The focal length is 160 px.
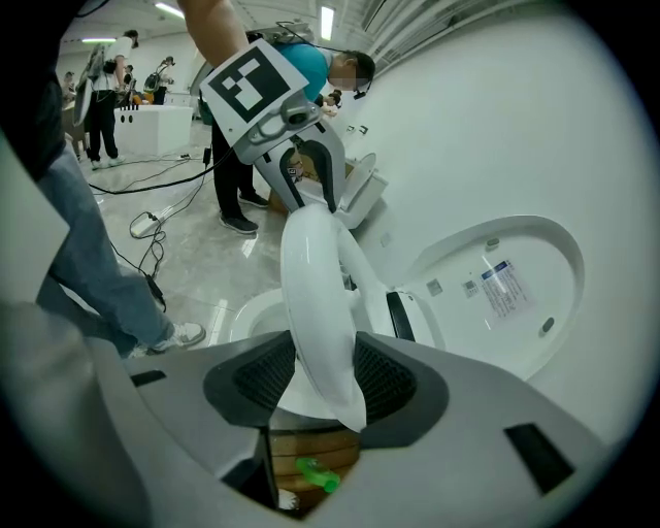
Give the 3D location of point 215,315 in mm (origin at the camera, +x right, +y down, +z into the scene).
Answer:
(-551, 275, 641)

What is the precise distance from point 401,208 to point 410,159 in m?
0.41

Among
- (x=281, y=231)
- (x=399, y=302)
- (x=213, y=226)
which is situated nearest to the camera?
(x=399, y=302)

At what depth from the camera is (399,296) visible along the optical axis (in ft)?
1.58

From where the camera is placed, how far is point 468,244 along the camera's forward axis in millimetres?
382

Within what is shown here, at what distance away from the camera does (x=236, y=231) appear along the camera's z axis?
1.02 m

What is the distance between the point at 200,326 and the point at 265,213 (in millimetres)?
1005

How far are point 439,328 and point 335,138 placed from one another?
514 mm

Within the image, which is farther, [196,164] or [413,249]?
[196,164]

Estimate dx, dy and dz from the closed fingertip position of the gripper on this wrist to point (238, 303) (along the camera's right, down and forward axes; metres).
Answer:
(-0.457, 0.181, 0.625)

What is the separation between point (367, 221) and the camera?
123.6 cm

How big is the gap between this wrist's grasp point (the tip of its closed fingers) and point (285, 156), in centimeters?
18.0

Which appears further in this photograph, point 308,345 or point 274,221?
point 274,221

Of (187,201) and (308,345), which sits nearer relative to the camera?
(308,345)

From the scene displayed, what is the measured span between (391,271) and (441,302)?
431 millimetres

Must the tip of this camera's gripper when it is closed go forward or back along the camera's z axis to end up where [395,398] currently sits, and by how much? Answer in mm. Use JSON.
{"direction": "back", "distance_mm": 54}

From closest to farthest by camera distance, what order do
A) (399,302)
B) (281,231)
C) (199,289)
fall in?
(399,302)
(199,289)
(281,231)

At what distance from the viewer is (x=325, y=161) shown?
173mm

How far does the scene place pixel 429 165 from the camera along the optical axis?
74.4cm

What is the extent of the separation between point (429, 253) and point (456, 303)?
0.17 metres

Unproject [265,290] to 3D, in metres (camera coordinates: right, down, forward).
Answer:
(-0.358, 0.181, 0.851)

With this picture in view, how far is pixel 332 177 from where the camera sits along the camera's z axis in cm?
17.7

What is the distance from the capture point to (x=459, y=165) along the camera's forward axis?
21.73 inches

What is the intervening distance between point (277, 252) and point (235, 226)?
1.180 ft

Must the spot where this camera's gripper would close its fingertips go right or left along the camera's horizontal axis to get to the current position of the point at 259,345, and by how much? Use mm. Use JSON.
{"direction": "left", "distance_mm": 27}

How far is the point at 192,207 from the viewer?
38.05 inches

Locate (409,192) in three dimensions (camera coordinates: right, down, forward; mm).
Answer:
(504, -410, 858)
